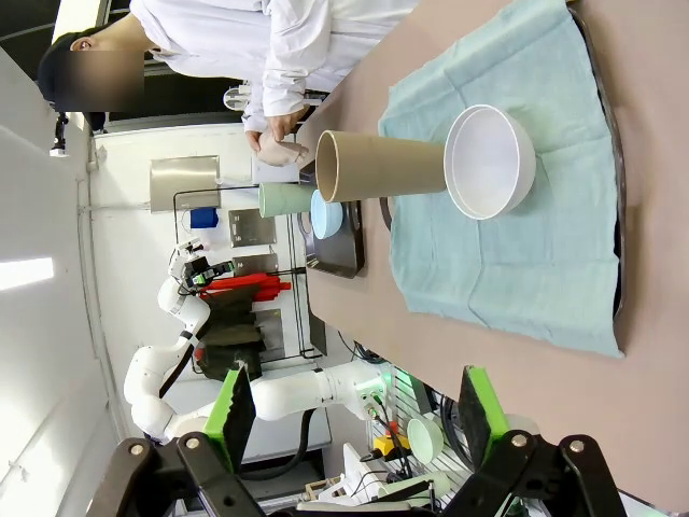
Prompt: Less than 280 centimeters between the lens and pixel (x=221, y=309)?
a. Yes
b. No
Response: b.

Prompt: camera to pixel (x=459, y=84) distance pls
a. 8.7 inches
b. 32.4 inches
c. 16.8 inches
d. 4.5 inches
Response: c.

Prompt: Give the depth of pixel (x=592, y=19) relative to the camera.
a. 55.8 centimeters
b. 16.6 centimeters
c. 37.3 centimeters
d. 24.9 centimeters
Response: d.

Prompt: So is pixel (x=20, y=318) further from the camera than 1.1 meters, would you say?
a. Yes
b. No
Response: a.

